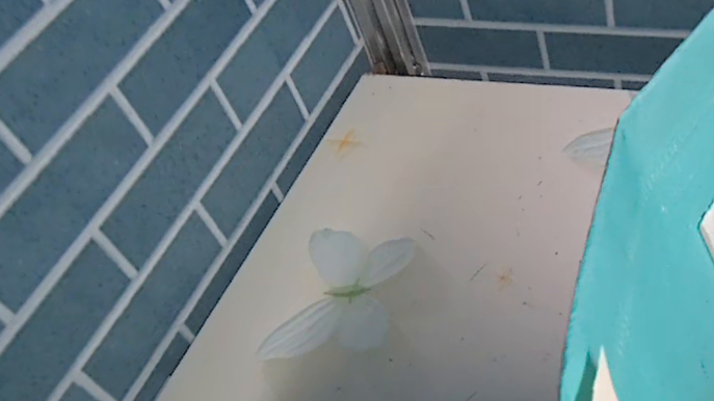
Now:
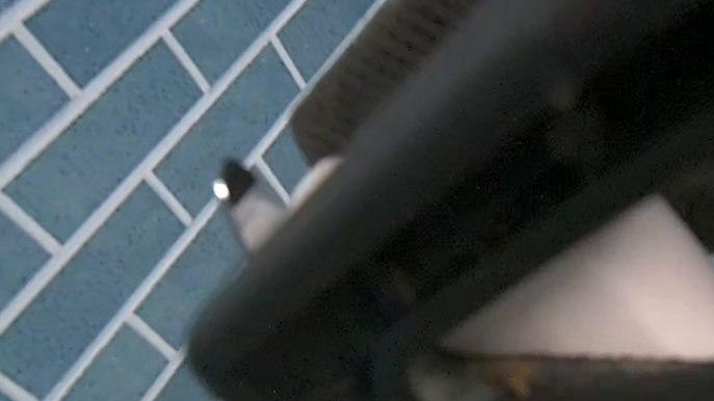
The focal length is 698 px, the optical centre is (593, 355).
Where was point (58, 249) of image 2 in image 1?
out of view
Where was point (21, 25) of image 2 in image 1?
out of view
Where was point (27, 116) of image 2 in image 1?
out of view
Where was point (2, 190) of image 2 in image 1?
out of view
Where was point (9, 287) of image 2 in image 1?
out of view
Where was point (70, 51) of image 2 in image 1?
out of view
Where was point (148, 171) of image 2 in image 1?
out of view
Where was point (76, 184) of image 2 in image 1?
out of view
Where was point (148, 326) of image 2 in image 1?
out of view
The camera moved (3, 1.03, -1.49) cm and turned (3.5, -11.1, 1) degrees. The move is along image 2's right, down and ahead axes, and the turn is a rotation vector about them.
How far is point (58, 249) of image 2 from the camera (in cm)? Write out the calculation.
Same point in image 1: out of view, so can't triangulate
Depth ≈ 35.8 cm
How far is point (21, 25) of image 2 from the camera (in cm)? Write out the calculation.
Same point in image 1: out of view, so can't triangulate
Depth ≈ 33.3 cm
